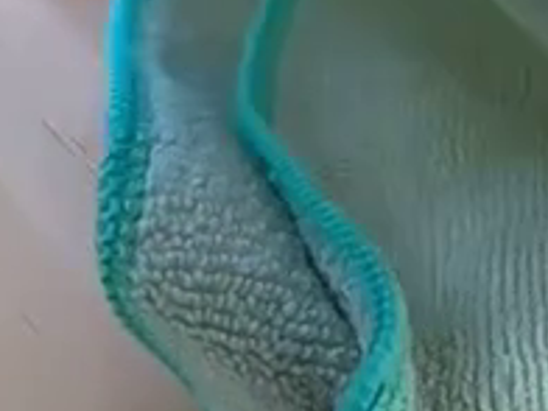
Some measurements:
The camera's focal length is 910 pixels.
> what depth is the spot at pixel (236, 328) at
Use a full sentence.
Relative to the camera, the spot at pixel (236, 328) sits at a depth of 0.127 m.
> What is the distance between the spot at pixel (373, 9) and the spot at pixel (328, 297), measured point to point? Use a full sentence.
The estimated distance from the spot at pixel (328, 297) to the spot at pixel (373, 9) is 0.057 m.
> What's the depth to the spot at pixel (171, 118)? Use a full sentence.
The camera sees the spot at pixel (171, 118) at a depth of 0.142 m.
> Could you check if the spot at pixel (328, 297) is closer to the camera than 0.08 m? Write 1 for yes and 0 for no.
0
> The spot at pixel (373, 9) and the spot at pixel (241, 286): which of them is farther from the lens? Use a full sentence.
Of the two, the spot at pixel (373, 9) and the spot at pixel (241, 286), the farther is the spot at pixel (373, 9).
> What's the distance to the spot at pixel (342, 258) from the camera position? Use a full sentence.
The spot at pixel (342, 258) is at a depth of 0.121 m.
> Estimate the camera's range to the spot at pixel (445, 401). Use a full sentence.
Looking through the camera, the spot at pixel (445, 401) is about 0.142 m away.
